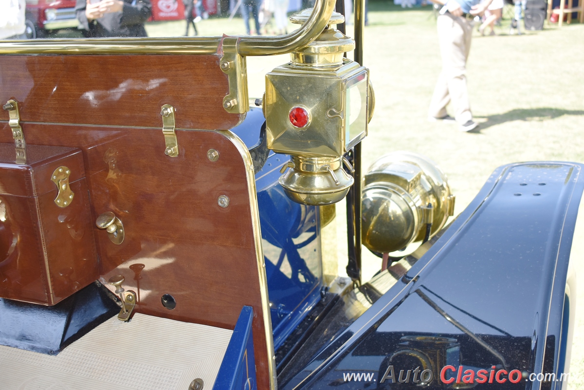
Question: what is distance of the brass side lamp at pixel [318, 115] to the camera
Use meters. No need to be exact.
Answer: 1.2

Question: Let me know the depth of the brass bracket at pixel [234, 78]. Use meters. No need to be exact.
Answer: 1.2

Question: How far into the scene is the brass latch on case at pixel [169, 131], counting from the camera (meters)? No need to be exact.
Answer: 1.2

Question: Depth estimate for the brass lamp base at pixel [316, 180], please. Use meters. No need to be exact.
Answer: 1.2

